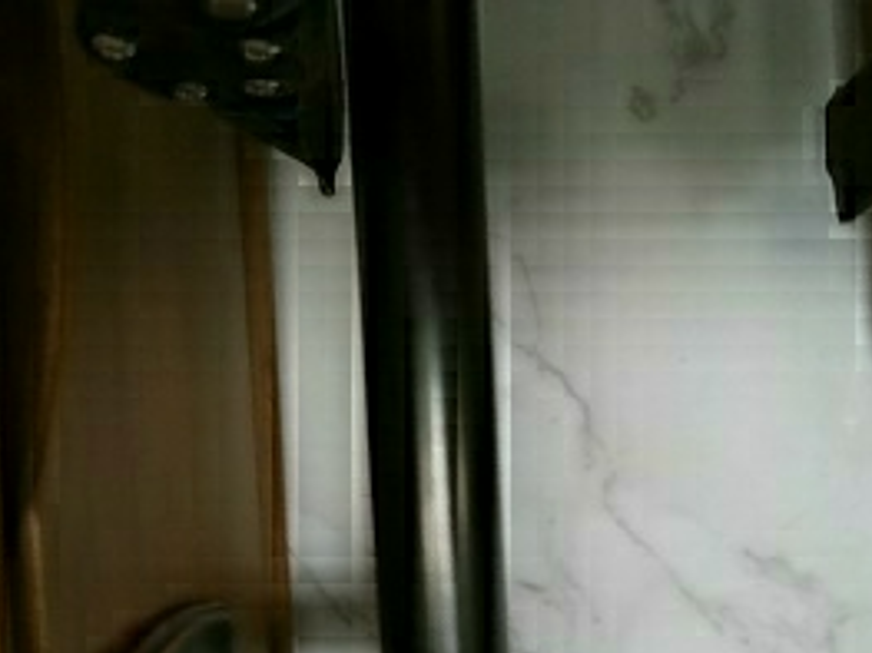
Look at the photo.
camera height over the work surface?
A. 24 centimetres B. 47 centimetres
A
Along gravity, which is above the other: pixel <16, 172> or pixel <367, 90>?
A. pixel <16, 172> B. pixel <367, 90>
A
